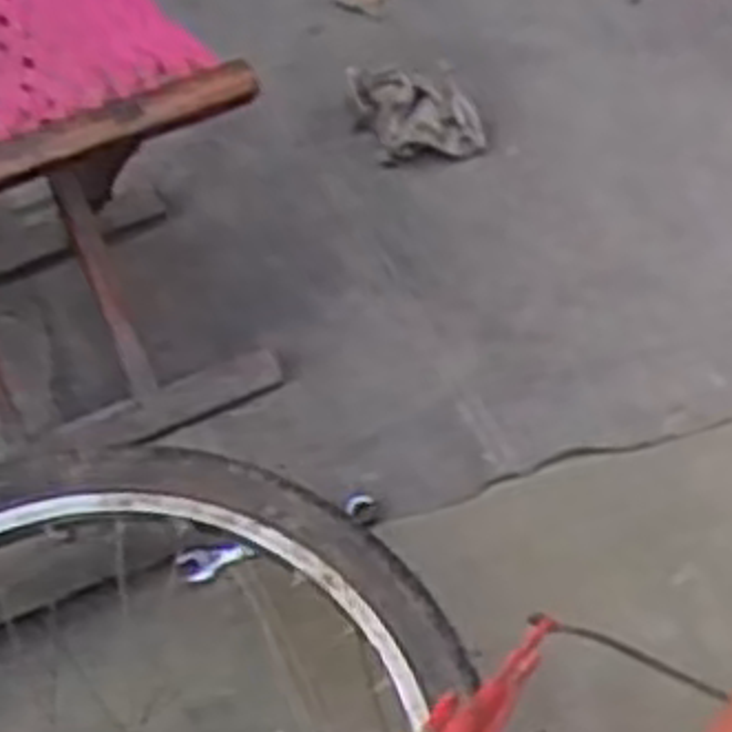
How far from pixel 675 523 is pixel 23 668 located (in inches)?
18.82

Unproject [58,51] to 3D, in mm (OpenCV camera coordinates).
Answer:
(-202, -205, 946)

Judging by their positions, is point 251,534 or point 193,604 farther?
point 193,604

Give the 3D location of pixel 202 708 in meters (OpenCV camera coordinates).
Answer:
(-0.111, 0.232, 0.932)

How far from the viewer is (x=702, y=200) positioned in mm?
1280

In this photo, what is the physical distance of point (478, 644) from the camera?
3.152 ft

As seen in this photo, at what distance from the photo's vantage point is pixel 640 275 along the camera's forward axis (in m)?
1.227

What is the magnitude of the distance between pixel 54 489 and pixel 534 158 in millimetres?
621

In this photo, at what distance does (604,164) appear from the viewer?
1.316 meters

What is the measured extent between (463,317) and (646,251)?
19.2 centimetres

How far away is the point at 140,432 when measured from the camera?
1.086 metres

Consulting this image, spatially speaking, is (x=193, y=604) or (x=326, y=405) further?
(x=326, y=405)

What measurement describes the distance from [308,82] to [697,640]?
2.259 ft

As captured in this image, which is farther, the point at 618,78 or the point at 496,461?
the point at 618,78

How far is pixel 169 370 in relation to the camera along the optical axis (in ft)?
3.658

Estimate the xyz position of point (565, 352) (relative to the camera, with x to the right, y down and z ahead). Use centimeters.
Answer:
(16.5, -1.0, 115.6)

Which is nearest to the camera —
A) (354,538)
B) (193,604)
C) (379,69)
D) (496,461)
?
(354,538)

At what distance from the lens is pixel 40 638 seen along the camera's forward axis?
944 mm

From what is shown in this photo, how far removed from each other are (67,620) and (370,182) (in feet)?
1.686

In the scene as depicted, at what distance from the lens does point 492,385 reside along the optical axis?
113.0 cm

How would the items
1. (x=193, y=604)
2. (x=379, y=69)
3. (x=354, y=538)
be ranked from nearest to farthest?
(x=354, y=538)
(x=193, y=604)
(x=379, y=69)

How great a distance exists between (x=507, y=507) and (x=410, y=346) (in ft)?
0.628

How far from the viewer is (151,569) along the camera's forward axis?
99.2 centimetres
